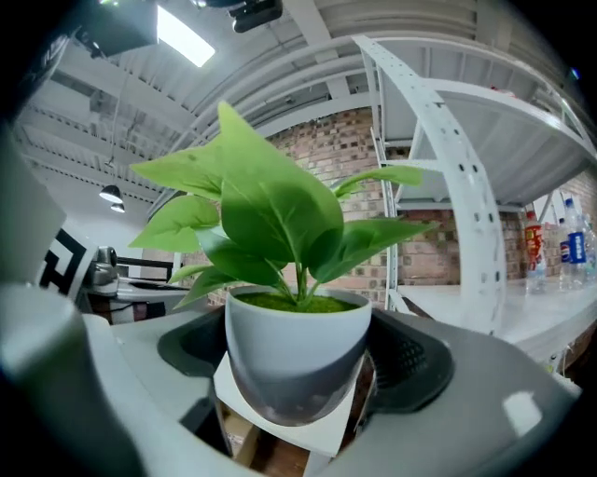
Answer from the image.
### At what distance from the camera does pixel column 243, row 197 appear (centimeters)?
Pixel column 243, row 197 has a depth from the camera of 6.5 centimeters.

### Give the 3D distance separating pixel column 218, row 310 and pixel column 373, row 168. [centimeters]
As the crow flies, pixel column 218, row 310 to pixel column 373, row 168 is 96.7 centimeters.

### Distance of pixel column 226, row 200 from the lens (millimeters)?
From the lens, pixel column 226, row 200 is about 64 millimeters away.

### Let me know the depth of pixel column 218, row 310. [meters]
Seen from the camera, pixel column 218, row 310 lies at a depth of 0.074 meters.

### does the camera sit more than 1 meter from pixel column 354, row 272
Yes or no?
No

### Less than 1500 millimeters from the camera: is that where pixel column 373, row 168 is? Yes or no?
Yes

